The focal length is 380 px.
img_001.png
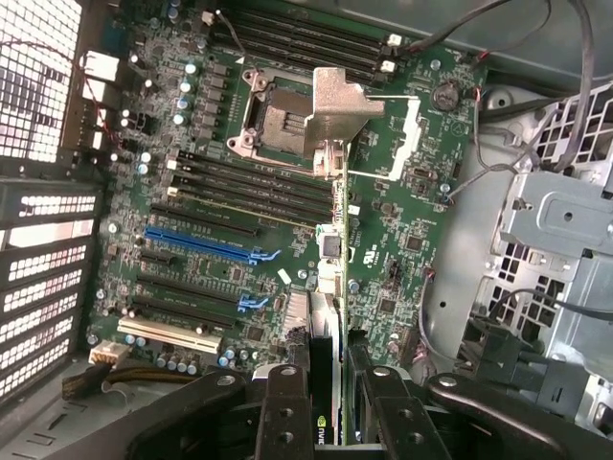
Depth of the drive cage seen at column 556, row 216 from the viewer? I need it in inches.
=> 9.5
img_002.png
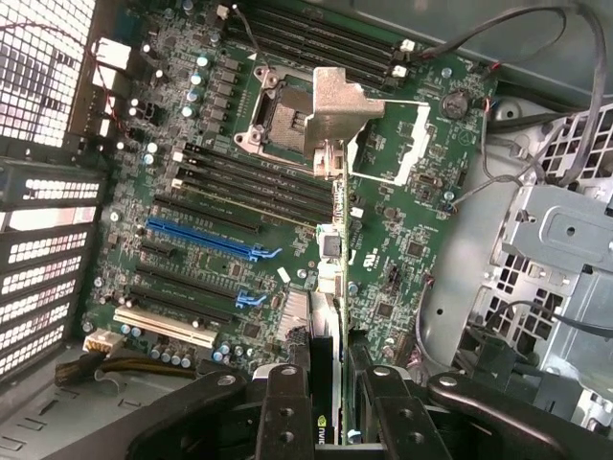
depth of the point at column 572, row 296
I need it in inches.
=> 9.8
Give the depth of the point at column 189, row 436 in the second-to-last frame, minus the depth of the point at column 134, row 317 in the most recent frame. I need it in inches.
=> -8.8
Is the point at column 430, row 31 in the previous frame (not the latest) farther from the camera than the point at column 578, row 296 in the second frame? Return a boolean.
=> true
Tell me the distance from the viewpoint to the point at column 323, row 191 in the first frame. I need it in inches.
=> 12.4
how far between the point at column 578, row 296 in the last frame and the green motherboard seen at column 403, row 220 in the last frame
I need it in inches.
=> 5.2
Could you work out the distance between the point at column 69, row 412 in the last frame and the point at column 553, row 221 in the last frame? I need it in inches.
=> 13.5
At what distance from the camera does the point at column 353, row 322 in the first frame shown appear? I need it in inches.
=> 13.0
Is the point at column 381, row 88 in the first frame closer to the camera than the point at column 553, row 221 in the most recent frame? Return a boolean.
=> false
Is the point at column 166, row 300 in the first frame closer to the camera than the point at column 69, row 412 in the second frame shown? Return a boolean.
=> false
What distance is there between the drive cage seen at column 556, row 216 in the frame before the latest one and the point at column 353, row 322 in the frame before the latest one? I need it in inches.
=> 6.8
